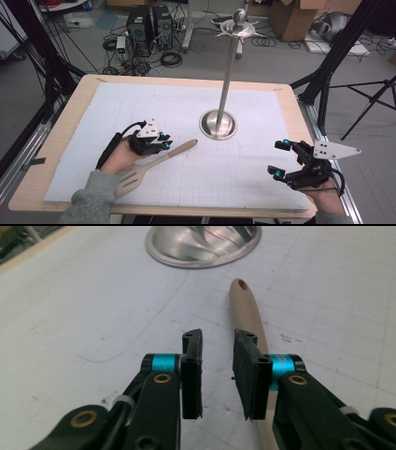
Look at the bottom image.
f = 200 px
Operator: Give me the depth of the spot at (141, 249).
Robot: around 26.1 cm
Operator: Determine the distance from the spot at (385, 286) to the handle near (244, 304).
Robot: around 13.2 cm
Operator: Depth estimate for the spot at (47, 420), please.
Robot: around 14.4 cm
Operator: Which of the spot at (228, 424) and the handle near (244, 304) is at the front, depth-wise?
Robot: the spot at (228, 424)
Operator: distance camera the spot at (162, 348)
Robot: around 16.9 cm
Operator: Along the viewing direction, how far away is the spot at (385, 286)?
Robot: around 18.2 cm
